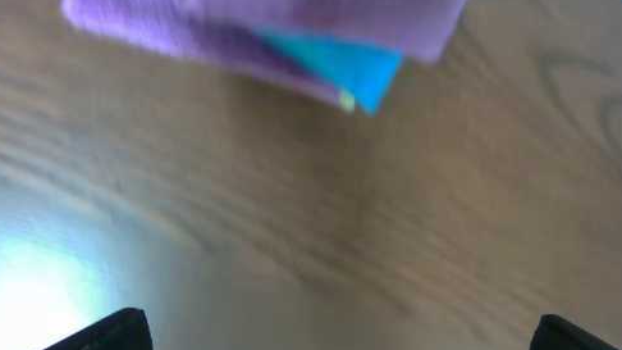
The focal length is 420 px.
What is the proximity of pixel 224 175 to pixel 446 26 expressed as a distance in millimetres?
162

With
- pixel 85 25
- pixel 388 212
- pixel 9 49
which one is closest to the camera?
pixel 85 25

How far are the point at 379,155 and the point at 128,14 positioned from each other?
0.185 m

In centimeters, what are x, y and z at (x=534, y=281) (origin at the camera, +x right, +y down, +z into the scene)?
(21.2, 10.1, 37.8)

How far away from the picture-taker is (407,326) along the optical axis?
1.104 ft

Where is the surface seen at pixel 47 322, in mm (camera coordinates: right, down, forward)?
(-156, 88, 253)

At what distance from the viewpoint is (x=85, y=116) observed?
0.249 m

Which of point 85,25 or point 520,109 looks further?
point 520,109

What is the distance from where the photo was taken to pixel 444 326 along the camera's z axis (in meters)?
0.349

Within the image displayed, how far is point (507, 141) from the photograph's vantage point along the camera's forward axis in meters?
0.350

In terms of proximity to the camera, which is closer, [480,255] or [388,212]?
[388,212]

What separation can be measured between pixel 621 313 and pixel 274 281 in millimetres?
394

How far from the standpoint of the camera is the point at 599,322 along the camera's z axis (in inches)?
16.34

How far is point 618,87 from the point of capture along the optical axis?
38.8 centimetres

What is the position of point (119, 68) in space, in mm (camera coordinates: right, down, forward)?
(-112, -62, 252)

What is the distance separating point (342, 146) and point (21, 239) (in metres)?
0.204

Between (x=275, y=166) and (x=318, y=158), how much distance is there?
0.101ft

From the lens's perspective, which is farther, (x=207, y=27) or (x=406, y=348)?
(x=406, y=348)

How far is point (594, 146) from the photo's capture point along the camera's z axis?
0.385 meters

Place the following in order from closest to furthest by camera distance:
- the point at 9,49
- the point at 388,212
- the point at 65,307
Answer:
1. the point at 9,49
2. the point at 65,307
3. the point at 388,212

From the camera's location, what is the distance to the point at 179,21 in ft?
0.709

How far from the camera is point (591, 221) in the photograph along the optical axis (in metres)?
0.394

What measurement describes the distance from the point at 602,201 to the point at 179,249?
0.397 m
